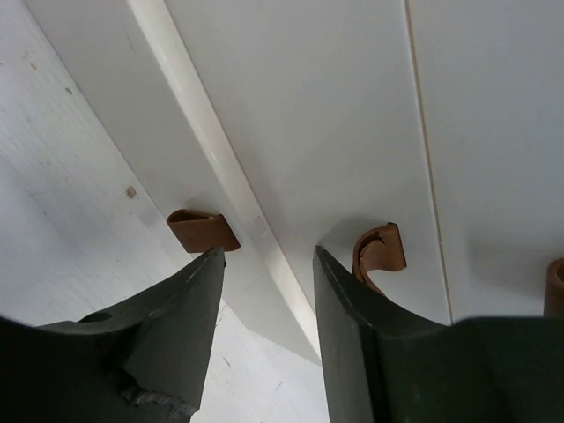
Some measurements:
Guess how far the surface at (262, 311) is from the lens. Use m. 0.205 m
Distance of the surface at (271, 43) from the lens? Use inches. 3.6 in
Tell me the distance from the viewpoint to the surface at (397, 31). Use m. 0.072 m
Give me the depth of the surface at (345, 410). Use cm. 8.1 cm
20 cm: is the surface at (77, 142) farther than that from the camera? no
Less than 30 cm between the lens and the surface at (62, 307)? yes
